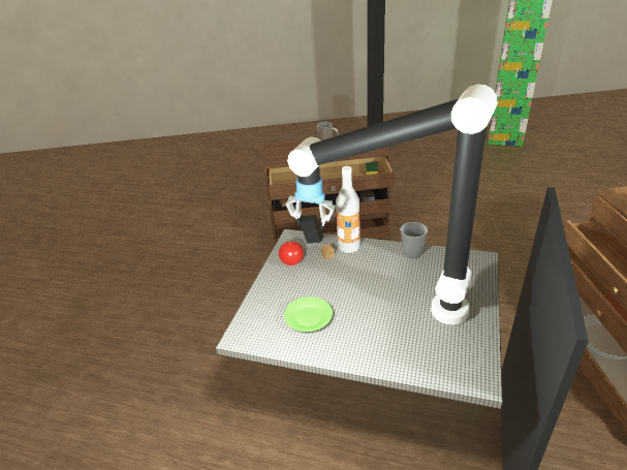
Query: Distance of the bottle at x=347, y=214 relative to pixel x=301, y=309?
Result: 34 centimetres
Query: Estimate the distance that separates the box at x=311, y=228 and the cup at x=413, y=244.
Result: 35 centimetres
Query: depth from camera for the plate at x=308, y=314
Result: 139 centimetres
Query: What depth does the camera see the bottle at x=347, y=214 at?
Result: 153 centimetres
Query: Let me know the depth of the cup at x=413, y=244.
Result: 153 centimetres
Query: How far away does the box at x=311, y=228 sit from the point where this was shot?
Result: 141 centimetres
